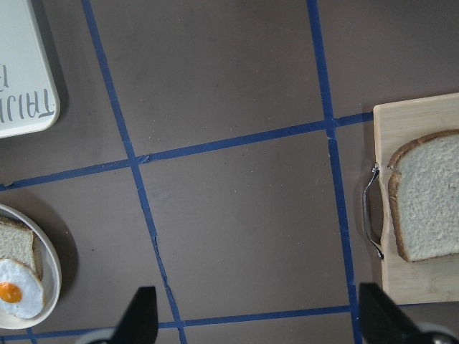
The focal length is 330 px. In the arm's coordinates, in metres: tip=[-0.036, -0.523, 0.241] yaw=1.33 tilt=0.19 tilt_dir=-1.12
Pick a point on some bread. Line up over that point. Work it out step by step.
Bread: at (424, 165)
Spot straight below the gripper: (271, 178)
Gap right in the picture ≈ 0.156 m
Gap up in the picture ≈ 0.024 m
Picture right, in the arm's axes = (cos(yaw), sin(yaw)) = (cos(1.33), sin(1.33)) = (0.238, 0.971)
Picture up, in the arm's axes = (-sin(yaw), cos(yaw)) = (-0.971, 0.238)
Move = gap right × picture right + gap up × picture up = 0.156 × (0.238, 0.971) + 0.024 × (-0.971, 0.238) = (0.014, 0.157) m
Target = tip + move = (-0.036, -0.523) + (0.014, 0.157) = (-0.022, -0.366) m
Distance to move = √(0.014² + 0.157²) = 0.158 m
Lined up before moving (within 0.02 m)? 0.158 ≥ 0.02, so no
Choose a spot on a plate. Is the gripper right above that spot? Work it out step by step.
Plate: at (51, 279)
Spot straight below the gripper: (271, 178)
Gap right in the picture ≈ -0.306 m
Gap up in the picture ≈ -0.152 m
Picture right, in the arm's axes = (cos(yaw), sin(yaw)) = (cos(1.33), sin(1.33)) = (0.238, 0.971)
Picture up, in the arm's axes = (-sin(yaw), cos(yaw)) = (-0.971, 0.238)
Move = gap right × picture right + gap up × picture up = -0.306 × (0.238, 0.971) + (-0.152) × (-0.971, 0.238) = (0.075, -0.333) m
Target = tip + move = (-0.036, -0.523) + (0.075, -0.333) = (0.039, -0.856) m
Distance to move = √(0.075² + (-0.333)²) = 0.341 m
Lined up (within 0.02 m)? 0.341 ≥ 0.02, so no
